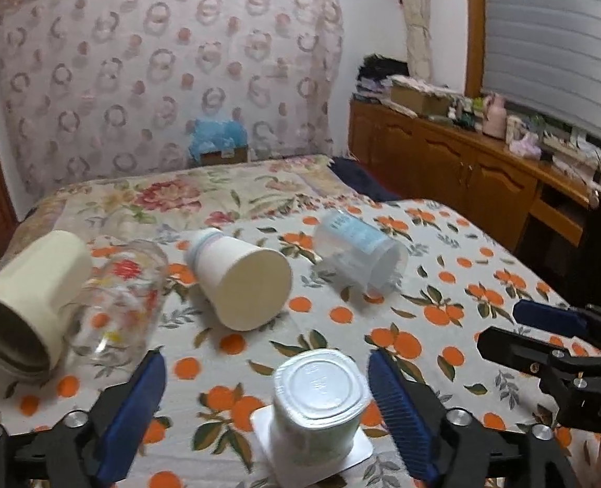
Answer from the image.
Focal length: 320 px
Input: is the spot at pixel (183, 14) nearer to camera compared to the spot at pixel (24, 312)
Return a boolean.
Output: false
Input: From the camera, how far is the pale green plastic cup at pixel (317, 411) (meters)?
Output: 0.133m
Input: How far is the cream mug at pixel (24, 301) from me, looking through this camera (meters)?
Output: 0.157m
